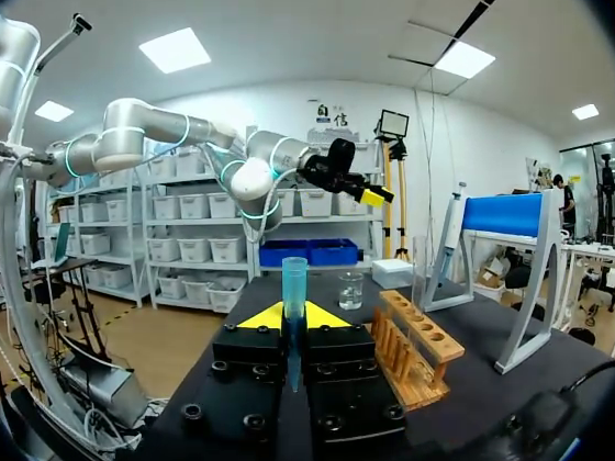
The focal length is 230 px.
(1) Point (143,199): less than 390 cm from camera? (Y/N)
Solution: Y
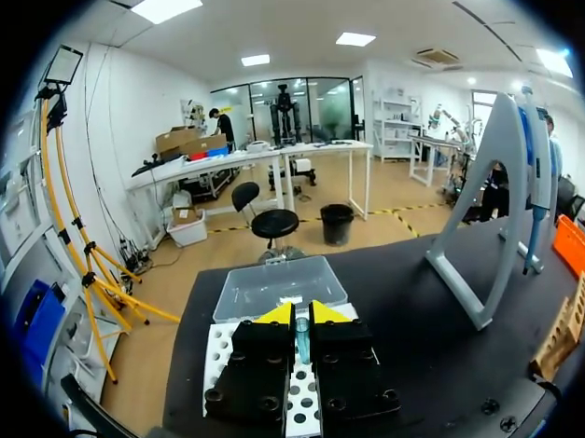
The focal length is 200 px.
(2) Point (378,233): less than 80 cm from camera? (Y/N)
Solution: N
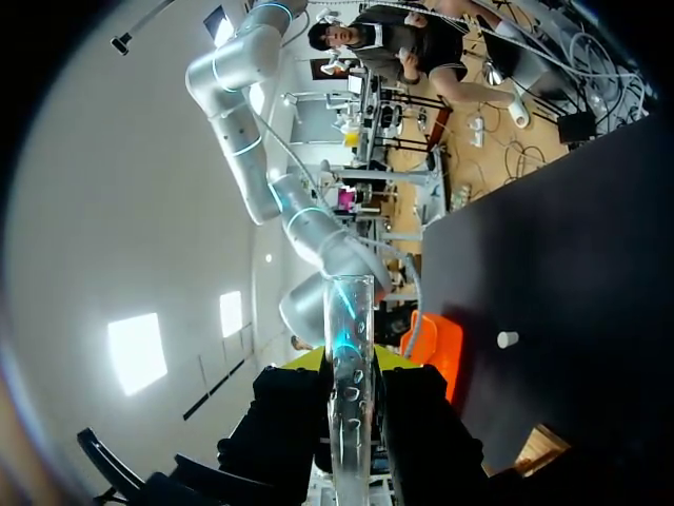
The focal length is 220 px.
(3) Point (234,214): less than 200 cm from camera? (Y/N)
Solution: N
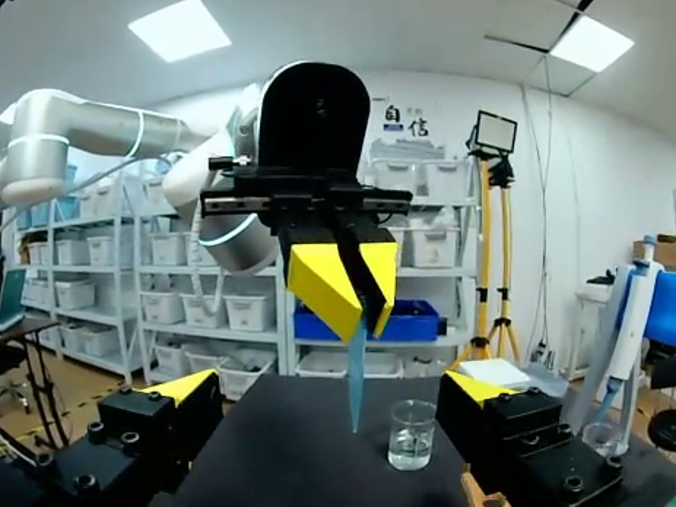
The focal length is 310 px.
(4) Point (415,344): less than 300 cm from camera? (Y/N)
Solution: Y
